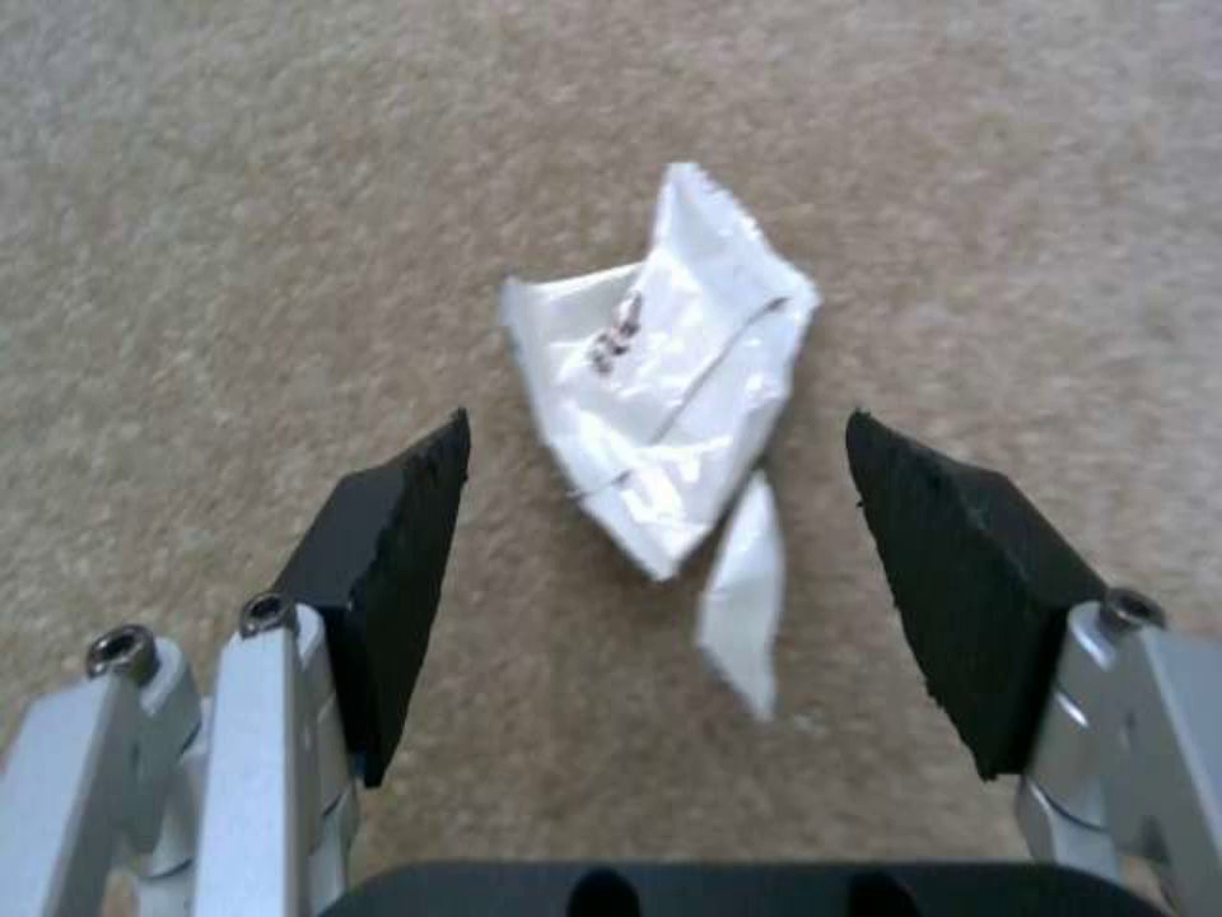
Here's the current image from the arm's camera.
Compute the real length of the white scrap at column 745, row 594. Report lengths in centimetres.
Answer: 4.1
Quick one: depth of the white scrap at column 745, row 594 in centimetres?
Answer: 11.5
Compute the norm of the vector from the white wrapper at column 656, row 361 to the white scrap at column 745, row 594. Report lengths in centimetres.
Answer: 4.6
